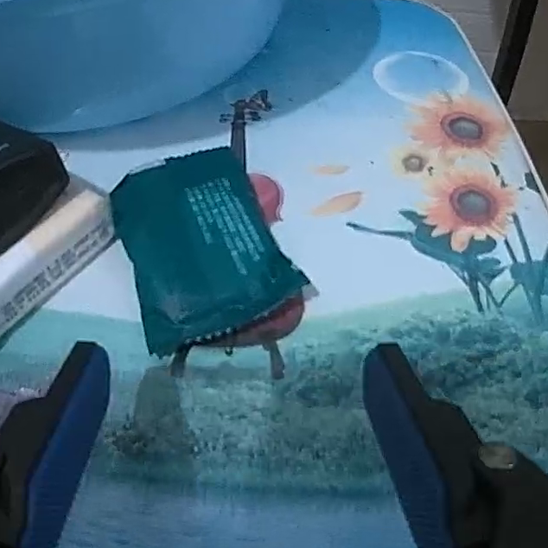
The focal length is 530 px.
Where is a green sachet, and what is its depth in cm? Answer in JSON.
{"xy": [209, 261], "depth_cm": 16.7}
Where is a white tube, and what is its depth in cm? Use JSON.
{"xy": [36, 270], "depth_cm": 16.0}
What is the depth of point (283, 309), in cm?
16.4
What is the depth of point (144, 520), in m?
0.120
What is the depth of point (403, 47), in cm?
27.0
